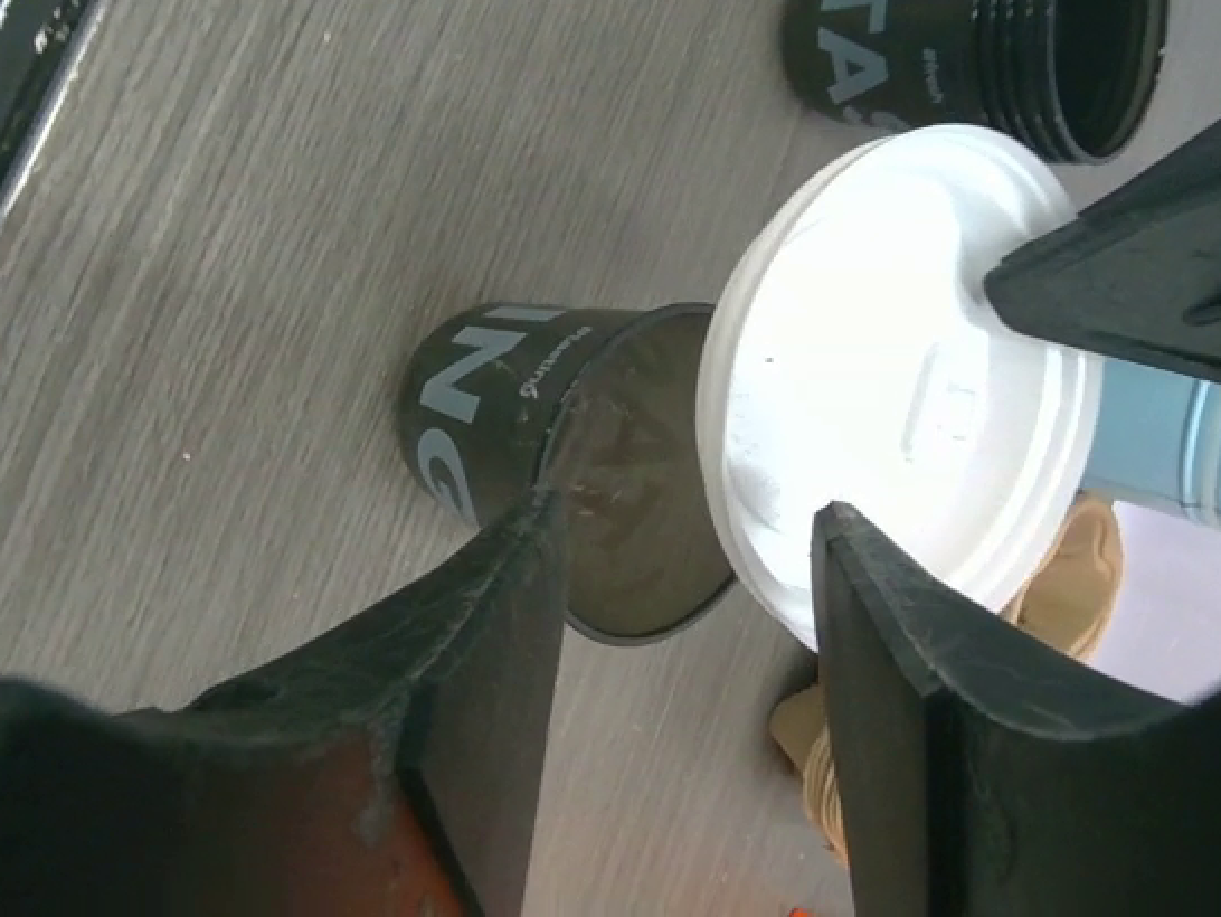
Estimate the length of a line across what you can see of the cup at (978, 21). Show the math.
Physical size ≈ 13.5 cm
Endpoints: (783, 21), (1166, 21)
Size in pixels = 1166 - 783 = 383 px
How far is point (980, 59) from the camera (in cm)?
30.1
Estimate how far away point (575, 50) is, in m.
0.308
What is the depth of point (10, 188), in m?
0.212
